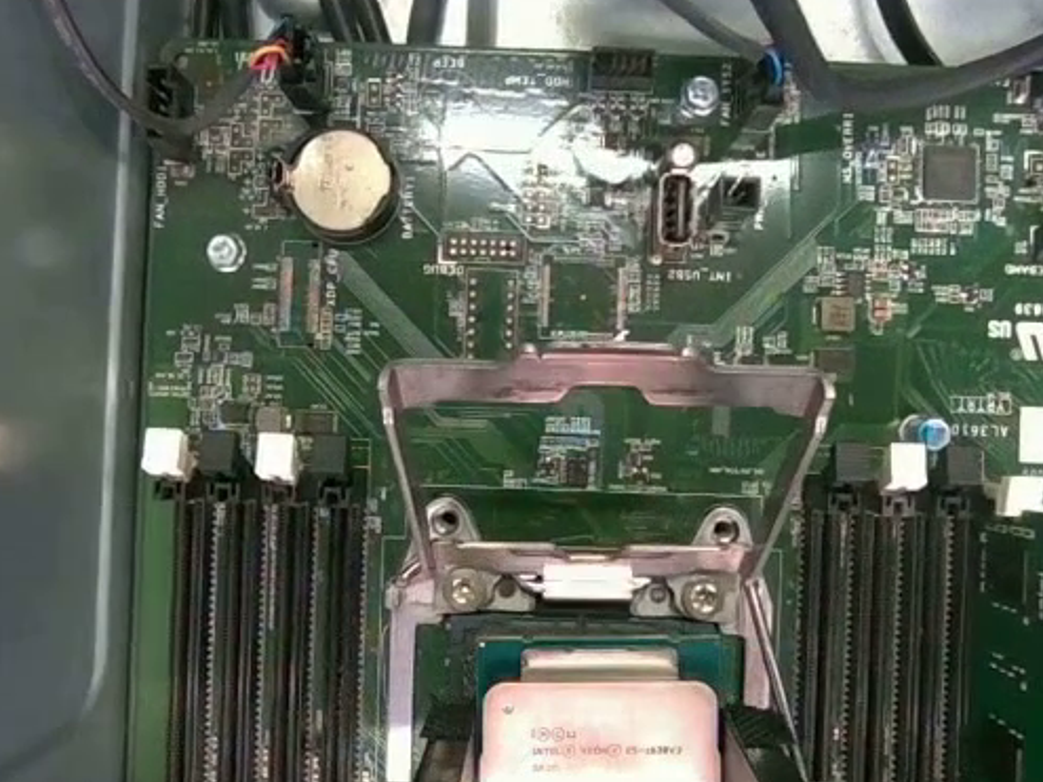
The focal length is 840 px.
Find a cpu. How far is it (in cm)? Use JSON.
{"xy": [597, 768], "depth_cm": 14.9}
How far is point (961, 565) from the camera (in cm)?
16.5
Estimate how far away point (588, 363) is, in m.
0.17
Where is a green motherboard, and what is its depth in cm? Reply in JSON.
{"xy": [576, 323], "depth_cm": 17.0}
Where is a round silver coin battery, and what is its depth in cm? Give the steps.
Position in the image: (344, 184)
Edges: (302, 143), (384, 225)
Size in pixels = √((384 - 302)² + (225 - 143)²) = 116 px
Actual size ≈ 2.3 cm
Distance = focal length · actual size / size in pixels = 840 · 2.3 / 116 = 16.7 cm
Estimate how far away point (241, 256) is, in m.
0.17
